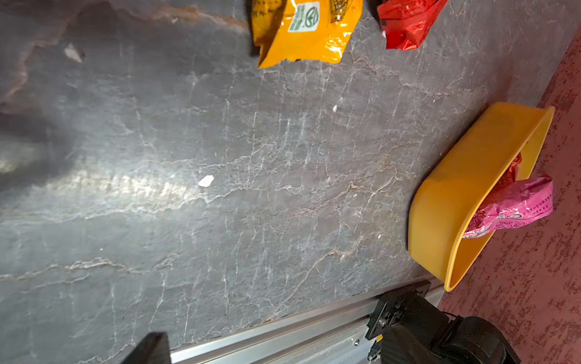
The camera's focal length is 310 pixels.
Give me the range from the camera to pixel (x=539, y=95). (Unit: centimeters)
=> The depth is 64 centimeters.
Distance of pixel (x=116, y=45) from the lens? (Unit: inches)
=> That's 4 inches.
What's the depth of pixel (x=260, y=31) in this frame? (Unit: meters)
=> The camera is 0.14 meters from pixel (x=260, y=31).
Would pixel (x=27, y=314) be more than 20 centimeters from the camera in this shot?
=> Nope.
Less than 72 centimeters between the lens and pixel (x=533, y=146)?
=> Yep.
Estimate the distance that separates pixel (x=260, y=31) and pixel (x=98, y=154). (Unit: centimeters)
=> They're about 9 centimeters apart.
